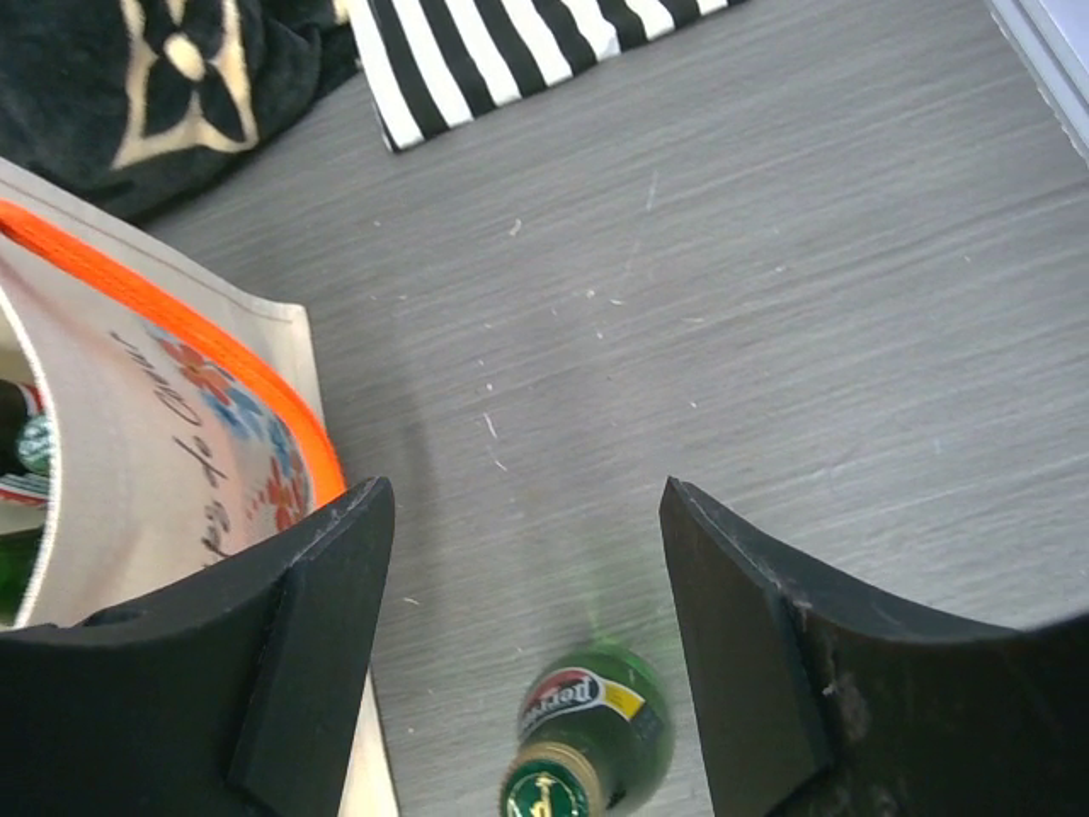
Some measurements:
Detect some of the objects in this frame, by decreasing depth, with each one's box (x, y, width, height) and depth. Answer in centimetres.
black and white striped cloth: [347, 0, 393, 151]; 48.3 cm
dark cloth with bow print: [0, 0, 357, 220]; 40.3 cm
white tote bag: [0, 162, 396, 655]; 23.0 cm
green glass bottle: [500, 643, 174, 174]; 22.0 cm

